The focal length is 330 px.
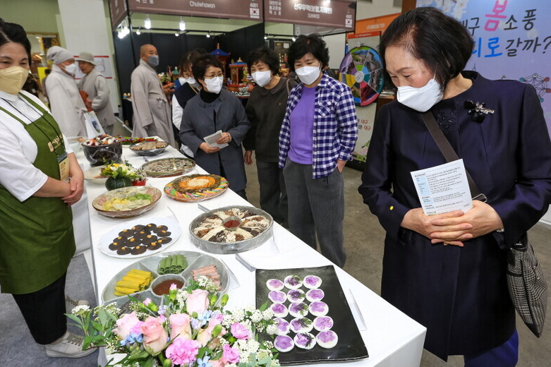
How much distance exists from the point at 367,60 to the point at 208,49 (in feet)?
12.9

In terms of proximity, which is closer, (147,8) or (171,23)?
(147,8)

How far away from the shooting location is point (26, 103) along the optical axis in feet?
4.83

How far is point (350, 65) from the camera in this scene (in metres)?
4.63

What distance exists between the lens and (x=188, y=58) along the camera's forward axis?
11.2 feet

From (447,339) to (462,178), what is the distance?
600 mm

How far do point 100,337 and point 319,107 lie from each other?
5.67ft

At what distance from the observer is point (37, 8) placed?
7837 millimetres

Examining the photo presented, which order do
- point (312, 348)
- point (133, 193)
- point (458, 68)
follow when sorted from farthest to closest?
point (133, 193)
point (458, 68)
point (312, 348)

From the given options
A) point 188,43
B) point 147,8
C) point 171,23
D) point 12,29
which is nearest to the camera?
point 12,29

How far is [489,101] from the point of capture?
3.34 feet

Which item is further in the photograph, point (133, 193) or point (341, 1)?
point (341, 1)

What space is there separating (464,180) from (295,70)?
4.83 feet

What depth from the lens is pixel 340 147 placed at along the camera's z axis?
83.4 inches

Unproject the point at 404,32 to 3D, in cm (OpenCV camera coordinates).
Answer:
(41, -48, 102)

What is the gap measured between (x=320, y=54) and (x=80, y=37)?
227 inches

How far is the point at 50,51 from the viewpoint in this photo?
3439mm

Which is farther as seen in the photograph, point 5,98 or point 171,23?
point 171,23

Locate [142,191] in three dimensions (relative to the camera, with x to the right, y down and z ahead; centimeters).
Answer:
(-74, 4, 181)

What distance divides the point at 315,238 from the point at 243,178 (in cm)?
83

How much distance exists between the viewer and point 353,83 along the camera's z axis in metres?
4.62

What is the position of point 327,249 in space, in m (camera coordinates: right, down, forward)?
(0.37, 0.46, 2.32)

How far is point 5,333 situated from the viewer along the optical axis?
6.83ft
